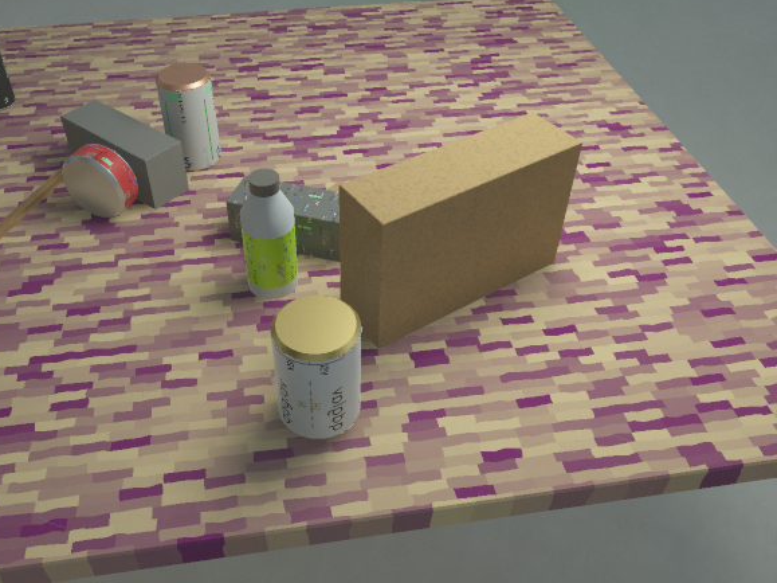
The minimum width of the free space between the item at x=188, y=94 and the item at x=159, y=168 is 2 centimeters.
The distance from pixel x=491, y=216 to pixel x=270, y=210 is 21 centimeters.
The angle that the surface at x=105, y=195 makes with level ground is 90 degrees.
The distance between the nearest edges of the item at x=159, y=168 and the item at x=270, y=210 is 17 centimeters.
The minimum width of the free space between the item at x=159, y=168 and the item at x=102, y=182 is 1 centimeter.
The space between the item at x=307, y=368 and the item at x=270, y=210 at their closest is 11 centimeters.
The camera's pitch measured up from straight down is 47 degrees.
